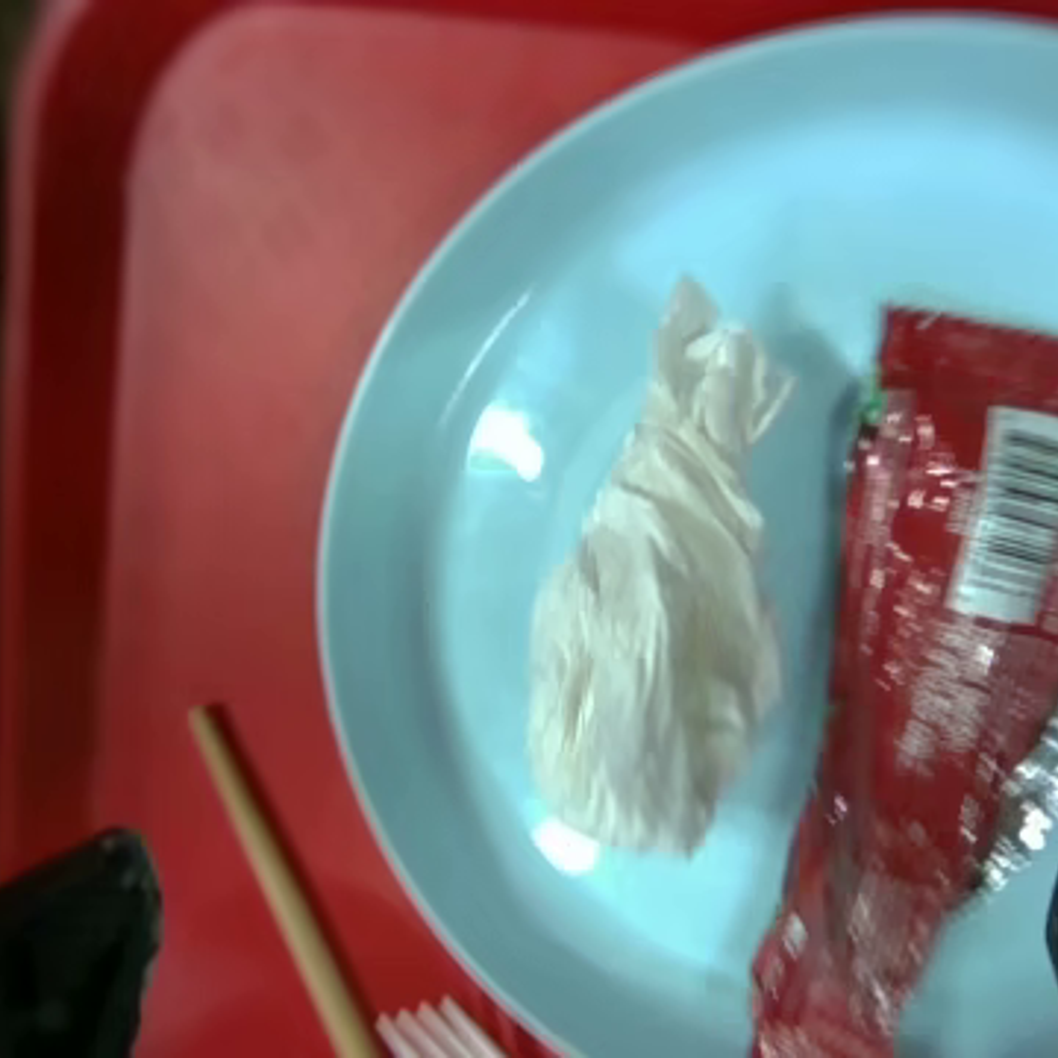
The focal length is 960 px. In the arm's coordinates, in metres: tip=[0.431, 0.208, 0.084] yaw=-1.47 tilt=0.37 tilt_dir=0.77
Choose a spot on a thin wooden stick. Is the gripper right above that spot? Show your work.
Thin wooden stick: at (280, 894)
Going straight down, the gripper lands at: (701, 675)
Offset right in the image: about -0.096 m
Offset up in the image: about -0.064 m
Image right, in the arm's axes = (cos(yaw), sin(yaw)) = (cos(-1.47), sin(-1.47)) = (0.101, -0.995)
Image up, in the arm's axes = (-sin(yaw), cos(yaw)) = (0.995, 0.101)
Move = offset right * image right + offset up * image up = -0.096 * (0.101, -0.995) + (-0.064) * (0.995, 0.101) = (-0.073, 0.089) m
Goal = tip + move = (0.431, 0.208) + (-0.073, 0.089) = (0.358, 0.297) m
Distance to move = sqrt((-0.073)^2 + 0.089^2) = 0.115 m
Lined up (within 0.02 m)? 0.115 >= 0.02, so no
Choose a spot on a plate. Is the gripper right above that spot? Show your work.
Plate: at (994, 166)
Going straight down, the gripper lands at: (701, 675)
Offset right in the image: about 0.042 m
Offset up in the image: about 0.081 m
Image right, in the arm's axes = (cos(yaw), sin(yaw)) = (cos(-1.47), sin(-1.47)) = (0.101, -0.995)
Image up, in the arm's axes = (-sin(yaw), cos(yaw)) = (0.995, 0.101)
Move = offset right * image right + offset up * image up = 0.042 * (0.101, -0.995) + 0.081 * (0.995, 0.101) = (0.085, -0.034) m
Goal = tip + move = (0.431, 0.208) + (0.085, -0.034) = (0.516, 0.174) m
Distance to move = sqrt(0.085^2 + (-0.034)^2) = 0.092 m
Lined up (within 0.02 m)? 0.092 >= 0.02, so no
